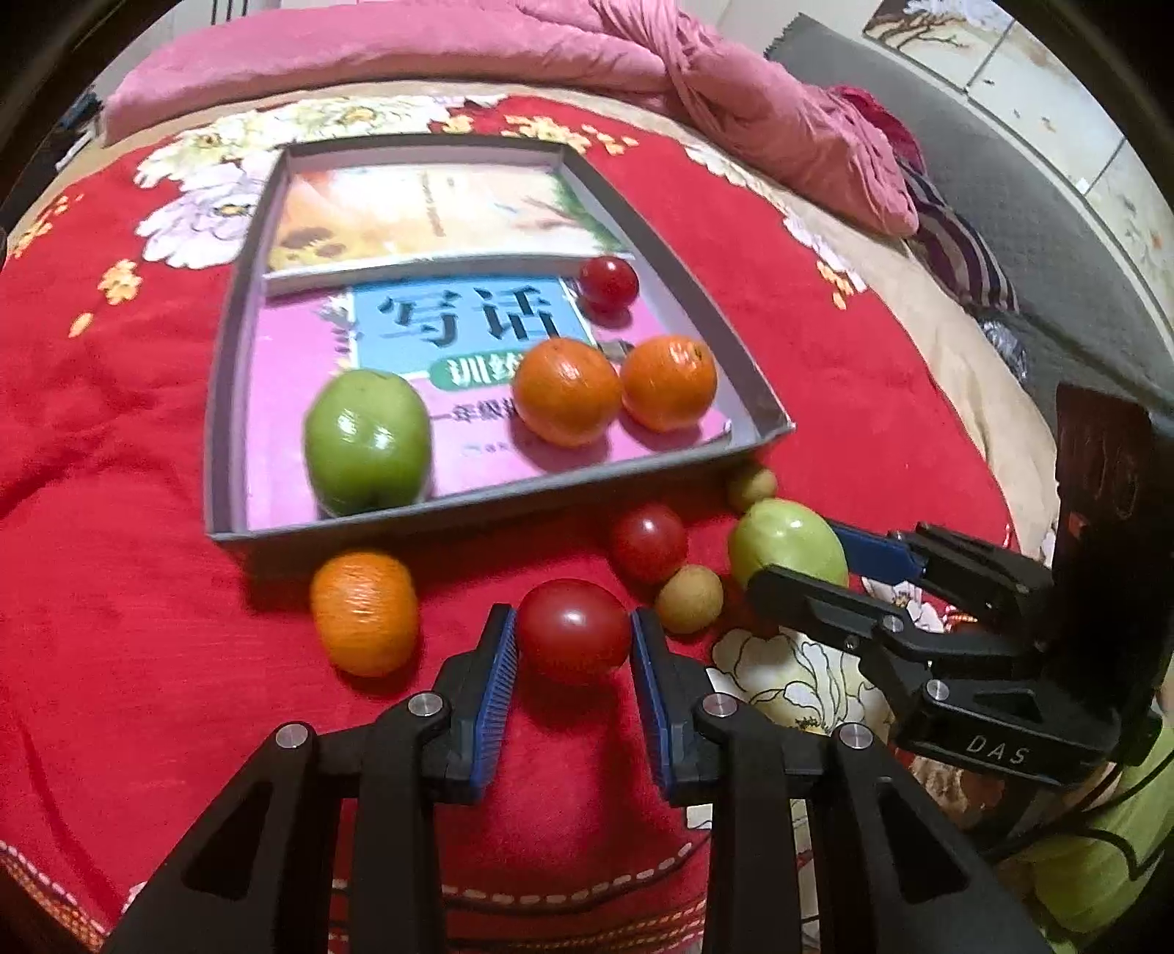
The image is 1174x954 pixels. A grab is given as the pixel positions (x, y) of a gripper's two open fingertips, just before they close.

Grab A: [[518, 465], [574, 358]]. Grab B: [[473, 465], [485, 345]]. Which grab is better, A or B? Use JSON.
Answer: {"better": "A", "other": "slips"}

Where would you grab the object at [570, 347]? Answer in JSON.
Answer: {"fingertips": [[485, 378], [630, 445]]}

